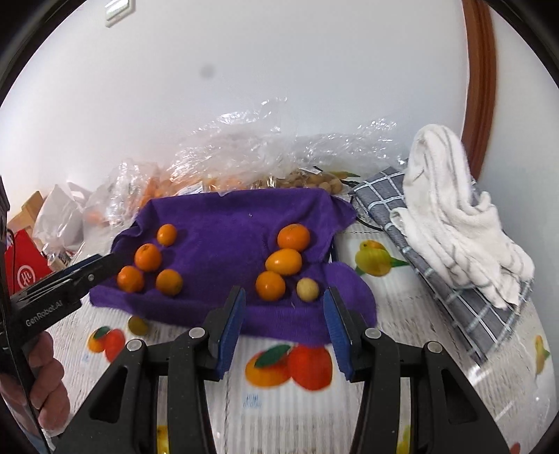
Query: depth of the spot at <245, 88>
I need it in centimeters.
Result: About 35.0 cm from the camera.
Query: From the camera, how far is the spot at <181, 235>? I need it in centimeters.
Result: Estimated at 32.5 cm.
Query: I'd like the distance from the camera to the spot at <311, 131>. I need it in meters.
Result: Roughly 0.396 m from the viewpoint.
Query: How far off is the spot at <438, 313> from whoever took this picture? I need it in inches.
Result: Maybe 7.3 in.
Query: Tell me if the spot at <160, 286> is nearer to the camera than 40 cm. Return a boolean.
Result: True
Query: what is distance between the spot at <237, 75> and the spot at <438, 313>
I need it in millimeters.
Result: That's roughly 493 mm.
